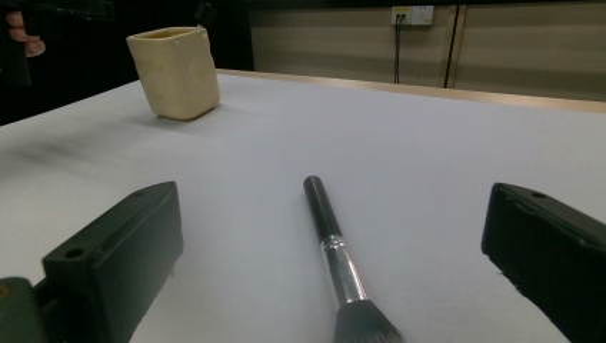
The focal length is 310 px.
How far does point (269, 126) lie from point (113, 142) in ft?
0.648

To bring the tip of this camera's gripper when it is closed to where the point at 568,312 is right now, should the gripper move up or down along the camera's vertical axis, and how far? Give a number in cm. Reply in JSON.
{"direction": "down", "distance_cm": 2.3}

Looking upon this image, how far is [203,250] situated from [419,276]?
0.146 metres

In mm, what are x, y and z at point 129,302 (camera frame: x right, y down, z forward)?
(-37, 28, 65)

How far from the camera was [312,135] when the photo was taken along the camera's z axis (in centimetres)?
36.1

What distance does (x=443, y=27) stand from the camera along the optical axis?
51.91 inches

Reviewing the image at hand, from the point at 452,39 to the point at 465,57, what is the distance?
101mm

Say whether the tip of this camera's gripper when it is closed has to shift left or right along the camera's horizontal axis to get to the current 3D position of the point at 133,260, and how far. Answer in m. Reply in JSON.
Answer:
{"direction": "left", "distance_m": 0.045}

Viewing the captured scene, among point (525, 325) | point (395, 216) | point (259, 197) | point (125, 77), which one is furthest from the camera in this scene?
point (125, 77)

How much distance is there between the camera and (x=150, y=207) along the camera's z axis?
7.3 cm

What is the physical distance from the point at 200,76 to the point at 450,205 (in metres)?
0.342

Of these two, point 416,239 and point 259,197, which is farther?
point 259,197

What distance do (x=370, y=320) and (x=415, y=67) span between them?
149.4cm

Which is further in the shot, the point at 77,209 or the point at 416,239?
the point at 77,209

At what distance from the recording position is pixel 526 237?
7.4cm

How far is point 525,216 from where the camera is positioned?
0.074m

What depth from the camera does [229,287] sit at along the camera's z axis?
193 millimetres

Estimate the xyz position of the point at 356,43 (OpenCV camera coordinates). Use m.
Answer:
(0.262, -0.617, 1.499)

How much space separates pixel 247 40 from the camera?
1.367 metres

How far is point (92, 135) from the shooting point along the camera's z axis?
0.415 m

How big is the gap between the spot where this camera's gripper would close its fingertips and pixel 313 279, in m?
0.101

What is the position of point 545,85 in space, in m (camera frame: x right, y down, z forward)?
(1.007, -0.357, 1.277)

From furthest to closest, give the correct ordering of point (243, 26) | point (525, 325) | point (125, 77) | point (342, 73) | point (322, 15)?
1. point (342, 73)
2. point (322, 15)
3. point (243, 26)
4. point (125, 77)
5. point (525, 325)

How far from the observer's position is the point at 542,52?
1.224m

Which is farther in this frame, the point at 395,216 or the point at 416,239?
the point at 395,216

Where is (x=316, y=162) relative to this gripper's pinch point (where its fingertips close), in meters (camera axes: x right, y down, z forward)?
(0.005, -0.015, 0.197)

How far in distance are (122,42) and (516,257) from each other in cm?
108.7
